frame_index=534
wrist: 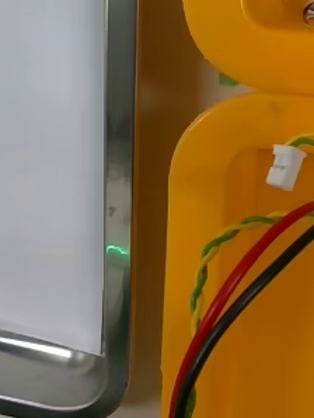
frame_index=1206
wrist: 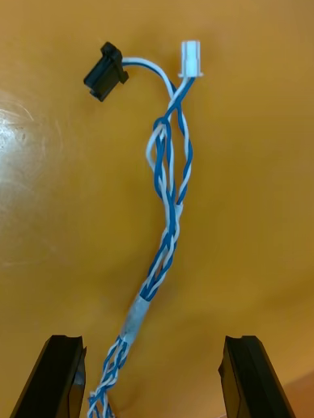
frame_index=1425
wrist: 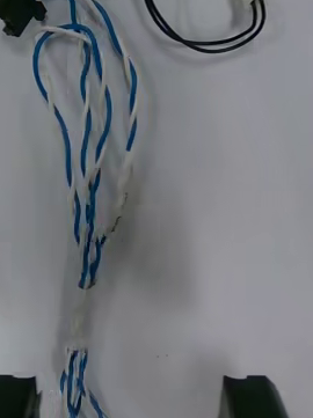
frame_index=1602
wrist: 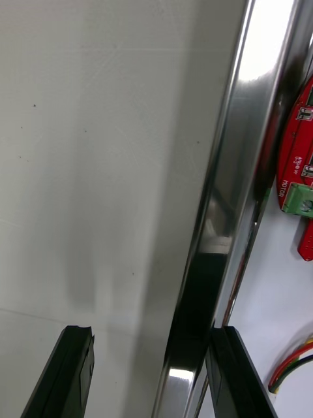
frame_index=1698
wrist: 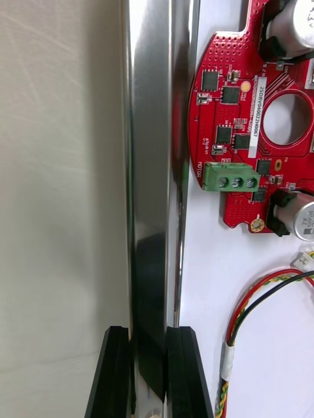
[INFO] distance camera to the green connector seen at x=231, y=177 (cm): 10.5
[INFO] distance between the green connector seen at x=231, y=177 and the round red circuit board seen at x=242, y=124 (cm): 2.2
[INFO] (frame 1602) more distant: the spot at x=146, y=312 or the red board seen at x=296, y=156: spot at x=146, y=312
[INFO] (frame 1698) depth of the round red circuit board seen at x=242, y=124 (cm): 10.3
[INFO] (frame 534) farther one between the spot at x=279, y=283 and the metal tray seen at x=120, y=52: spot at x=279, y=283
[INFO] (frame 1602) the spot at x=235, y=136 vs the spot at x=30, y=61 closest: spot at x=235, y=136
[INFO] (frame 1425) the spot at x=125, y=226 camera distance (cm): 11.8
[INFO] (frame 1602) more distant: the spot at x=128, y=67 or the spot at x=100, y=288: spot at x=100, y=288
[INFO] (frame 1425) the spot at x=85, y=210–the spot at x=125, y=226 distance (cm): 1.1
